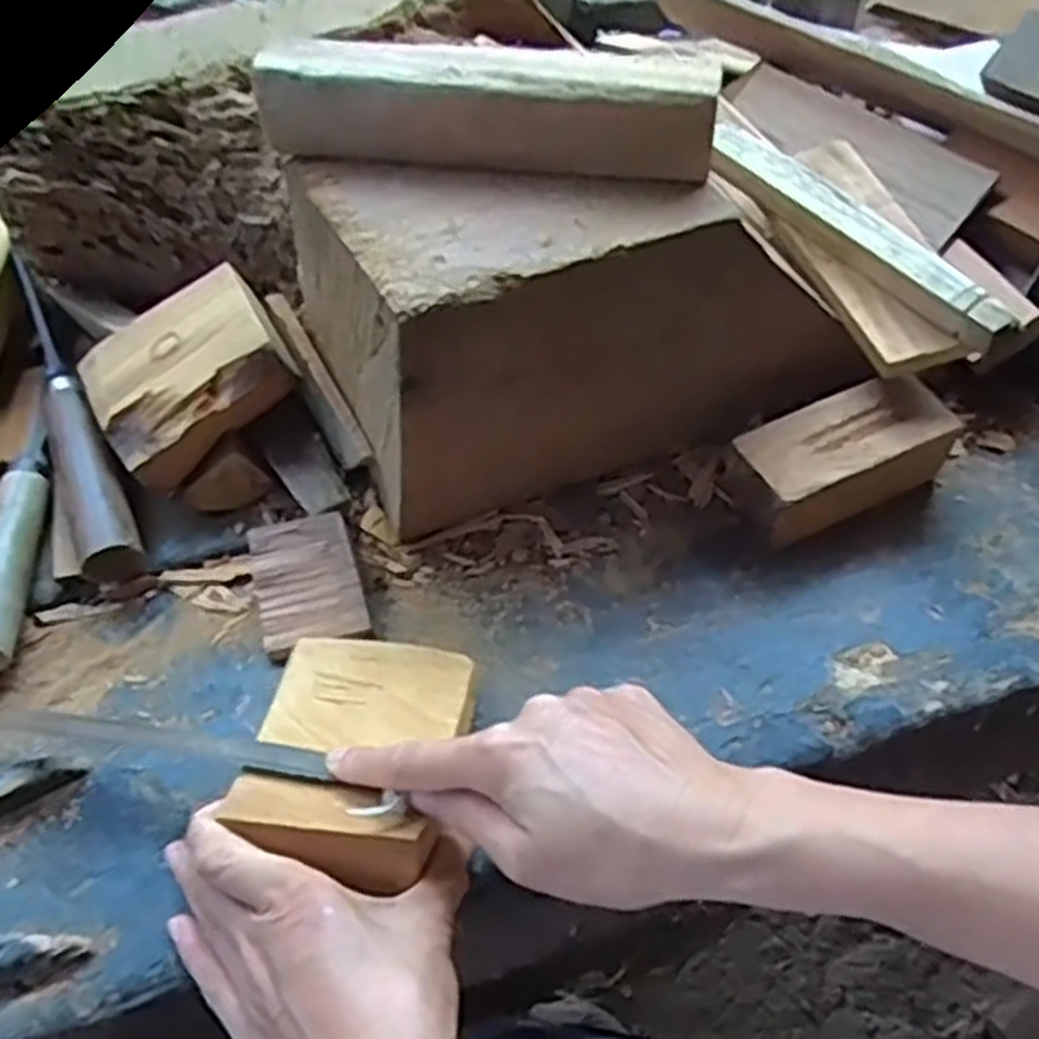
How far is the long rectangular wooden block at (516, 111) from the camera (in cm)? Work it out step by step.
Endpoints: (254, 93), (713, 123)
Actual size ≈ 22.1 cm
Size in the image = √((713 - 254)² + (123 - 93)²) = 460 px
Focal length ≈ 960 px
Distance from the camera = focal length · actual size / size in the image = 960 · 22.1 / 460 = 46.1 cm
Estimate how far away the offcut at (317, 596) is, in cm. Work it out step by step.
Endpoints: (253, 527), (286, 659)
Actual size ≈ 7.0 cm
Size in the image = √((286 - 253)² + (659 - 527)²) = 136 px
Distance from the camera = focal length · actual size / size in the image = 960 · 7.0 / 136 = 49.4 cm
